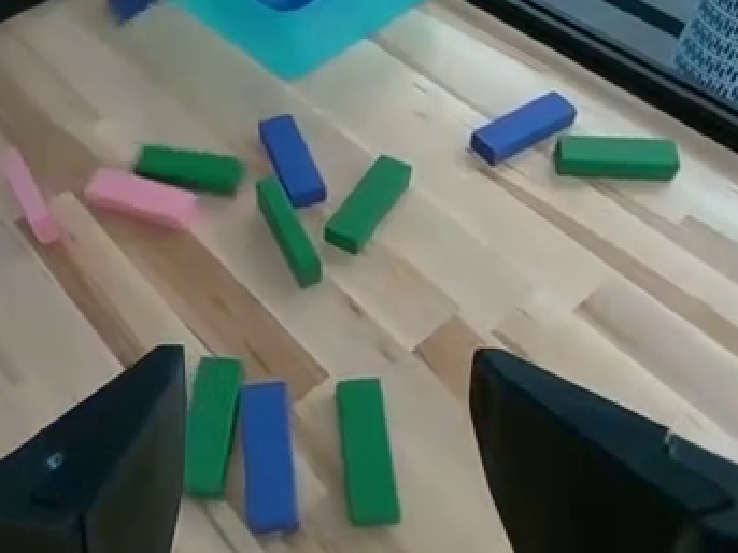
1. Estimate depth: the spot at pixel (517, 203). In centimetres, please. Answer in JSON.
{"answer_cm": 47.6}
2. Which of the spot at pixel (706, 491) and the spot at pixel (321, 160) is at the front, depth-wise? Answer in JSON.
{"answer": "spot at pixel (706, 491)"}
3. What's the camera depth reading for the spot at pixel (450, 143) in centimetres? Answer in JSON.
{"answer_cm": 50.5}
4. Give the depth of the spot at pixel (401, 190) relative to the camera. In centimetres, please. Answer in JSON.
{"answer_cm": 46.8}
